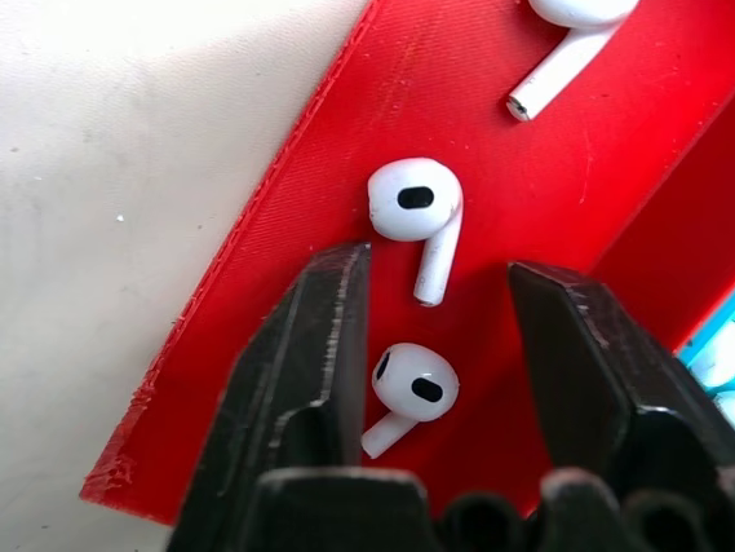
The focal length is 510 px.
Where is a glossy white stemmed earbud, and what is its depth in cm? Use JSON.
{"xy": [415, 193], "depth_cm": 9.0}
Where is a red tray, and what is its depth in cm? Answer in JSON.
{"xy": [589, 189], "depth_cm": 10.5}
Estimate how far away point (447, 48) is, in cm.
9.1
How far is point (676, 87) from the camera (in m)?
0.100
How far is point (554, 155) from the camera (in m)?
0.101
